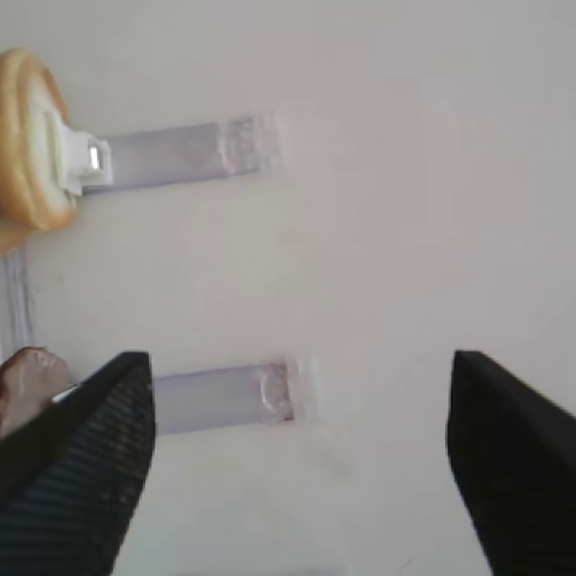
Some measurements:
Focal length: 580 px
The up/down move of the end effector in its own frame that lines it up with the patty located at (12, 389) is 8.5 centimeters down.
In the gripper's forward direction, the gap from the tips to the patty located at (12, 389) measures 13.2 centimeters.
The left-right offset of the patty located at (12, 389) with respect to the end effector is 13.4 centimeters left.
